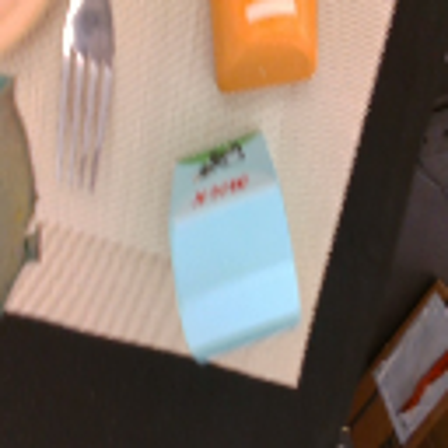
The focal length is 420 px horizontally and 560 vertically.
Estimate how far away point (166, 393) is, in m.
0.282
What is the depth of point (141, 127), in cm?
23.9
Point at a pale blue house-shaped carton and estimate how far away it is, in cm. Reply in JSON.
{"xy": [232, 260], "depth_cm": 19.7}
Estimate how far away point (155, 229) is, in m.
0.254
